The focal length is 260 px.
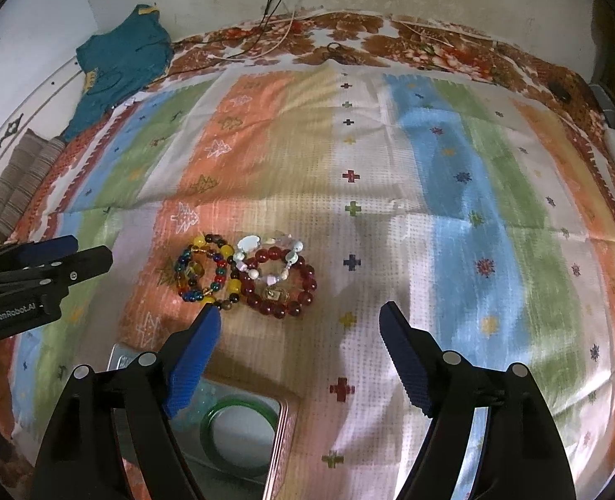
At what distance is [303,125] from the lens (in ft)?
1.138

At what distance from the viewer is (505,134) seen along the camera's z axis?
32.7cm

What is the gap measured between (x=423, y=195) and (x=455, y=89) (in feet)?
1.193

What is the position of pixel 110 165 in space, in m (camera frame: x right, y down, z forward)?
(-0.381, -0.162, 0.368)

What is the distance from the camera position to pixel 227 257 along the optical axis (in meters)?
0.254

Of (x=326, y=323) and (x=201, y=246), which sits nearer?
(x=326, y=323)

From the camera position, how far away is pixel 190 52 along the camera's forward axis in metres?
0.585

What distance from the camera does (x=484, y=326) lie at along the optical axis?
7.54 inches

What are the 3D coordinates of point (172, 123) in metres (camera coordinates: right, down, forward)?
(-0.257, -0.240, 0.398)

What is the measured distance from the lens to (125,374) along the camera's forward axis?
0.062m

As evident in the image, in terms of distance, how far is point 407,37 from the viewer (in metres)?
0.497

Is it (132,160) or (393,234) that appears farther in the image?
(132,160)

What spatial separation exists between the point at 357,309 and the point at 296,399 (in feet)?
0.302

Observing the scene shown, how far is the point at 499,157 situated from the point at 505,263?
19.9 centimetres

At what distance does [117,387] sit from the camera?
0.056m

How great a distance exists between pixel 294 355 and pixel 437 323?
0.418 feet

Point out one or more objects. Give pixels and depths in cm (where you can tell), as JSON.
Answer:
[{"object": "green bangle", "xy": [238, 429]}, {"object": "multicoloured bead bracelet", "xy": [205, 269]}, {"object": "dark red bead bracelet", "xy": [282, 281]}, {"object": "pale shell-and-stone bracelet", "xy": [262, 247]}, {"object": "bed", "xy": [450, 178], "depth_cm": 27.2}, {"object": "open metal tin", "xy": [282, 434], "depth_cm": 11.7}]

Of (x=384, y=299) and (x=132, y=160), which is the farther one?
(x=132, y=160)
